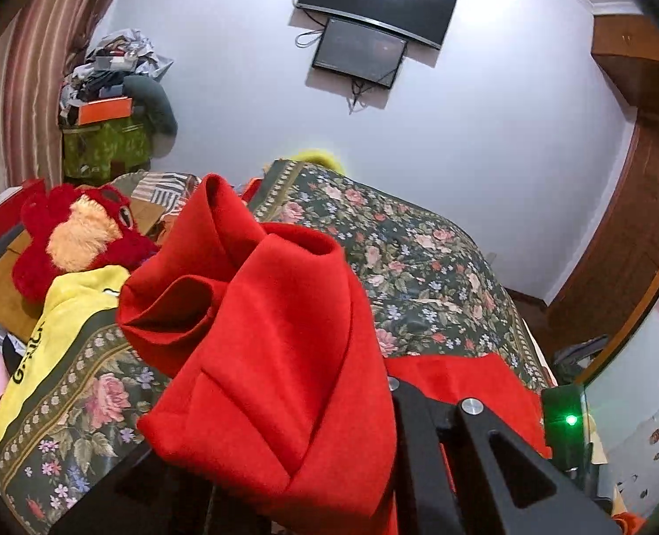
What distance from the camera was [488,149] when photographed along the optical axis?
1.195m

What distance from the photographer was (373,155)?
1.272m

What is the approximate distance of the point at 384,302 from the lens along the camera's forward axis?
1.399 ft

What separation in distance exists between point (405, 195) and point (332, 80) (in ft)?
2.345

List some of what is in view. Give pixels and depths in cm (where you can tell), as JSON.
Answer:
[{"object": "red cloth", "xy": [272, 349]}, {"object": "bed", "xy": [422, 261], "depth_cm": 56.9}]

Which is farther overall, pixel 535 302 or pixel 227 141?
pixel 535 302

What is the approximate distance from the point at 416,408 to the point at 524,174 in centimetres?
174.5

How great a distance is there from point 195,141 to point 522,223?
6.691 ft

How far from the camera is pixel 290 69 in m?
1.030

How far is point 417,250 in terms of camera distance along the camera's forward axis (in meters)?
0.595

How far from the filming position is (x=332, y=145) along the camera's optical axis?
4.102 feet

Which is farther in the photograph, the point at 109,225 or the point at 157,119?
the point at 157,119

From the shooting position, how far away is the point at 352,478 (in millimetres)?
48

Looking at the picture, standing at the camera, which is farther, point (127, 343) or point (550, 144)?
point (550, 144)

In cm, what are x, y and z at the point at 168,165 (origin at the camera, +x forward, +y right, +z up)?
(129.1, -93.5, 58.9)

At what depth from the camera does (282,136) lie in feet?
4.027

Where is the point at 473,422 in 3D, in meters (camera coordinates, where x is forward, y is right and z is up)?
(0.060, 0.041, -0.044)

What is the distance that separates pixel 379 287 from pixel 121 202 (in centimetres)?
52.0
